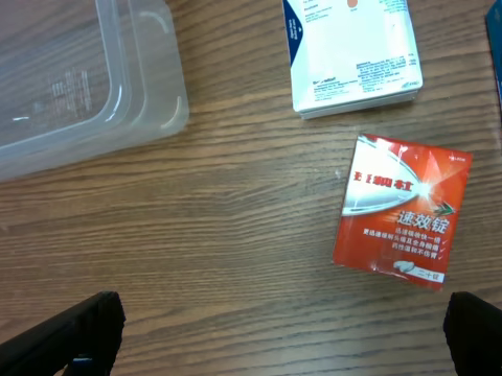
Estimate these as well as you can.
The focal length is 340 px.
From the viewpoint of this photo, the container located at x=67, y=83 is 12.0 inches away.
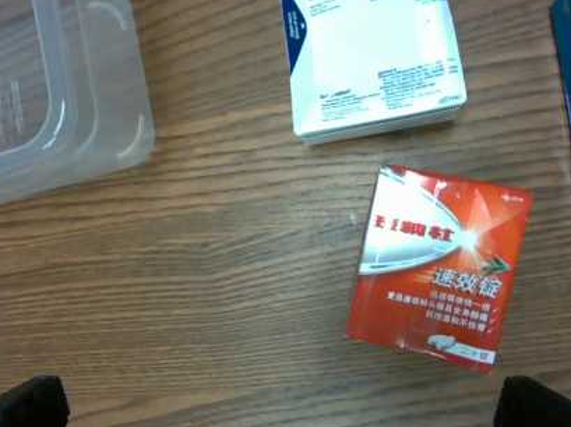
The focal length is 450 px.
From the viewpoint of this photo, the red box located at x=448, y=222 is 8.2 inches away.
